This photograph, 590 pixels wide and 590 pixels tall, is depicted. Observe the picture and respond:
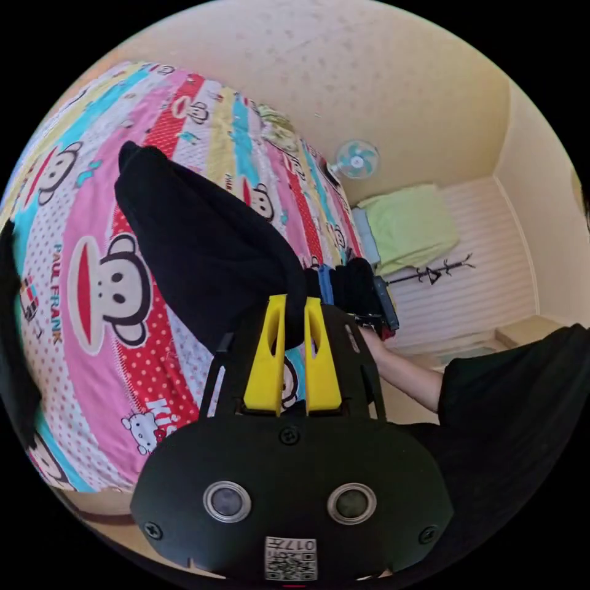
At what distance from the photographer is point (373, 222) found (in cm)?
198.8

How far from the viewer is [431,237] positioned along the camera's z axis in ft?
5.515

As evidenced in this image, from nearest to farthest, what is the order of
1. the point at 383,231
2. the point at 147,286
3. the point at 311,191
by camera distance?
1. the point at 147,286
2. the point at 311,191
3. the point at 383,231

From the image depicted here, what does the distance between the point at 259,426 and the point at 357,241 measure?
1.422m

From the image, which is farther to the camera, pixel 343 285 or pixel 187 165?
pixel 343 285

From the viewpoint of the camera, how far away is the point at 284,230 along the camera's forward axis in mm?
619

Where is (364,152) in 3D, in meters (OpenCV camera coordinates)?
(0.514, -1.165, 1.004)

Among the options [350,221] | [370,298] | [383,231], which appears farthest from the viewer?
[383,231]

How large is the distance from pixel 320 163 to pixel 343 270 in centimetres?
121.9

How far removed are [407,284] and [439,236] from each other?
0.844 meters

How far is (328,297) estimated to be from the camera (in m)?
0.601

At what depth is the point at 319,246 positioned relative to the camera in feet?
2.597

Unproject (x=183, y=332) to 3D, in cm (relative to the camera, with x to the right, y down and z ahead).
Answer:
(-22.6, 6.2, 29.0)

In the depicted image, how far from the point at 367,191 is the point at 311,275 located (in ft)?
6.208

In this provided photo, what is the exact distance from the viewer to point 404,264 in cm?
199.5

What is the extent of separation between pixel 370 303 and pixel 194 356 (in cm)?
55.0

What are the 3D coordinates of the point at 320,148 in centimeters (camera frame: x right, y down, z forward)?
(18.6, -133.7, 116.9)

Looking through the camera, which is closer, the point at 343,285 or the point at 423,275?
the point at 343,285

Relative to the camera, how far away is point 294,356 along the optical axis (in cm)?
50.0

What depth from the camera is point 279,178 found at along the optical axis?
686 mm

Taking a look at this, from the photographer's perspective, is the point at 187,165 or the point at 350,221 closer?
the point at 187,165

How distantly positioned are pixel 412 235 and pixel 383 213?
45.9 centimetres

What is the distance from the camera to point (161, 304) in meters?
0.267
